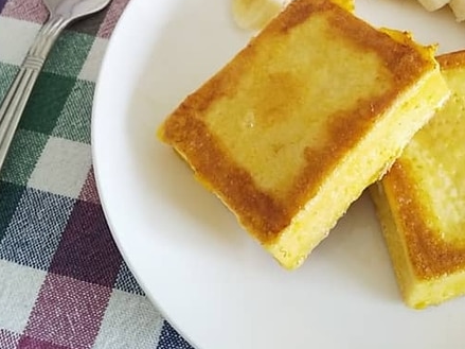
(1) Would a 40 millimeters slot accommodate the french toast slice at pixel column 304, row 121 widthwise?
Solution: no
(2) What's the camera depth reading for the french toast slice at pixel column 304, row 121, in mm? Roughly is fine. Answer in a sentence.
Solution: The distance from the camera to the french toast slice at pixel column 304, row 121 is 407 millimeters.
